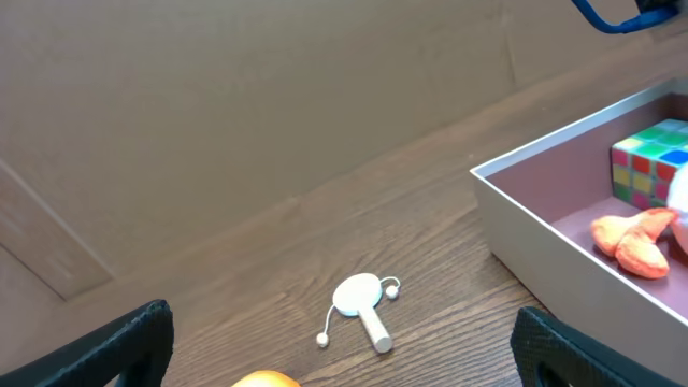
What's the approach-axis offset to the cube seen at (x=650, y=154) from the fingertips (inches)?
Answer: About 7.4 in.
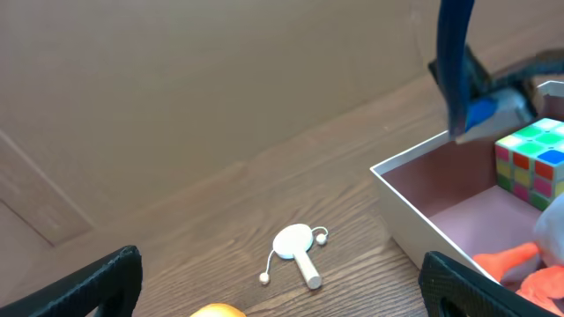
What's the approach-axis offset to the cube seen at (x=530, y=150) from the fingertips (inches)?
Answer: About 6.2 in.
